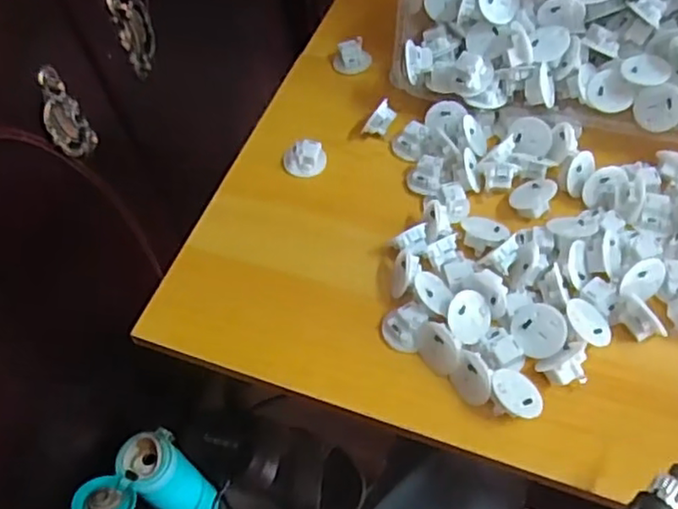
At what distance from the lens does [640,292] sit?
0.42m

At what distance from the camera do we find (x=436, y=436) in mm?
393

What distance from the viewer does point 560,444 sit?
38.0cm

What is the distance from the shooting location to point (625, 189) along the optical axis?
444 mm

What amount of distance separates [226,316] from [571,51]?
0.31 m

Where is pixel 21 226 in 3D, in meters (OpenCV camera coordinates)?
(-0.271, -0.024, 0.563)

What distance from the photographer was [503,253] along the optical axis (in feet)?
1.41

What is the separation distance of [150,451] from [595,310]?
506mm

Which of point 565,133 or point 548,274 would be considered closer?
point 548,274

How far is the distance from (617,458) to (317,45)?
40.0 cm

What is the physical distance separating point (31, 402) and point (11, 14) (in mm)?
369

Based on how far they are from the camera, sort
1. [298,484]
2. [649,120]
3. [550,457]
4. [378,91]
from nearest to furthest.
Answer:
[550,457] → [649,120] → [378,91] → [298,484]

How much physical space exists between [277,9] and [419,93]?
0.37 metres

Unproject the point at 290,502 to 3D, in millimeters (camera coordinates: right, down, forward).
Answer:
(-61, 314, 833)

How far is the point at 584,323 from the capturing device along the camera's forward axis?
403mm

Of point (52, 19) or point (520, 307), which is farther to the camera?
point (52, 19)

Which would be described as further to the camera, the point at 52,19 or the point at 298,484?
the point at 298,484

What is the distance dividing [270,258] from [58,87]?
0.21m

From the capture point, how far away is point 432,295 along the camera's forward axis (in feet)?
1.36

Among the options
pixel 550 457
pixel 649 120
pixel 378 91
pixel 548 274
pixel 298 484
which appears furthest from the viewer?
pixel 298 484

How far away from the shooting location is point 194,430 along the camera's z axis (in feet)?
2.84

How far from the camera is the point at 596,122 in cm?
48.2

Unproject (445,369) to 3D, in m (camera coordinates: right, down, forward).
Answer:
(0.066, 0.070, 0.405)
